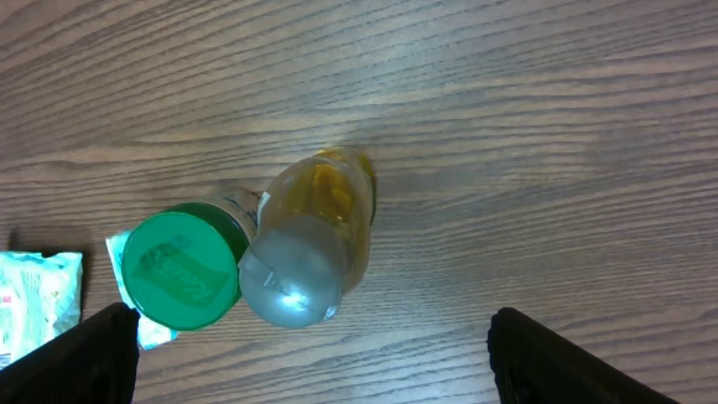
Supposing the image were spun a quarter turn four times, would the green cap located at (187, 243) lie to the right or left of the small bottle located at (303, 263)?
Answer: Left
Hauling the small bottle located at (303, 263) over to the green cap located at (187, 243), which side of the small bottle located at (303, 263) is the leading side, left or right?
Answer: Left
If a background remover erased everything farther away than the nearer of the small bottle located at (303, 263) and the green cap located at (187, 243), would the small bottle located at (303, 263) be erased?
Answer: No
